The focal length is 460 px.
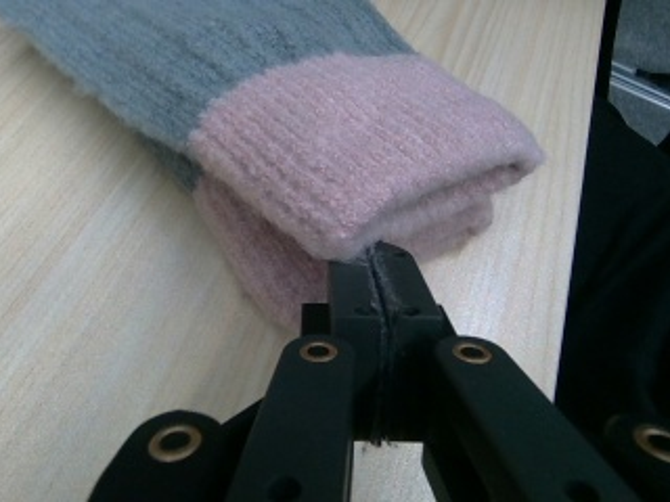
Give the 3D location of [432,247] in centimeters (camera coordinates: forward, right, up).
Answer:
(14.1, 3.0, 0.1)

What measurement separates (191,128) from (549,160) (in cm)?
13.4

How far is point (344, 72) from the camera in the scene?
0.119 meters

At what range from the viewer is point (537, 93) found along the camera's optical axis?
7.54 inches

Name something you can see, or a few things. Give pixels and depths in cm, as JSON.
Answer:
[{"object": "pink cuff", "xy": [344, 134], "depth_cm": 11.7}]

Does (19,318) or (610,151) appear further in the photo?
(610,151)

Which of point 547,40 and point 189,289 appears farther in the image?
point 547,40

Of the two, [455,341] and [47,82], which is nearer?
[455,341]

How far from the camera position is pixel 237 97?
12.1 centimetres

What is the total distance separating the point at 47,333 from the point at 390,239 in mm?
94

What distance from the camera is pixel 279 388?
0.063 metres

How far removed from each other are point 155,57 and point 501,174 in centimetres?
10.6

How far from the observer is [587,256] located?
0.881 feet

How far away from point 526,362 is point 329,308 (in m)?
0.081

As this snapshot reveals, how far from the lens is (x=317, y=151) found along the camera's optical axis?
11.3 cm

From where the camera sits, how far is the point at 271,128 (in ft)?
0.380

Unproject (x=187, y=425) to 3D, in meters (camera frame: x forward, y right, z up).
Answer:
(0.059, -0.019, -0.023)

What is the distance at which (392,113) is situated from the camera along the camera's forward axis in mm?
123
